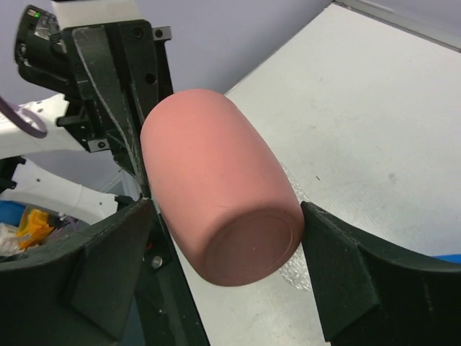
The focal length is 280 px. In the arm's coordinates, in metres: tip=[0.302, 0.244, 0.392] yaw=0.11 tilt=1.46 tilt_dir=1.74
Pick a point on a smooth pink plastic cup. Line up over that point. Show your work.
Smooth pink plastic cup: at (225, 194)
Where the gripper would land: (223, 207)
Error right in the image ≈ 0.018 m
Error up in the image ≈ -0.010 m (measured in the arm's xy plane; from this camera angle, the point appears above the landing spot)
Image right, in the arm's axes = (cos(yaw), sin(yaw)) = (cos(0.11), sin(0.11)) = (0.994, 0.110)
Image up, in the arm's axes = (-sin(yaw), cos(yaw)) = (-0.110, 0.994)
Move = error right × image right + error up × image up = 0.018 × (0.994, 0.110) + (-0.010) × (-0.110, 0.994) = (0.019, -0.008) m
Goal = tip + move = (0.302, 0.244) + (0.019, -0.008) = (0.321, 0.236) m
Distance to move = √(0.019² + (-0.008)²) = 0.021 m
Lined up to begin with (within 0.02 m)? 0.021 ≥ 0.02, so no
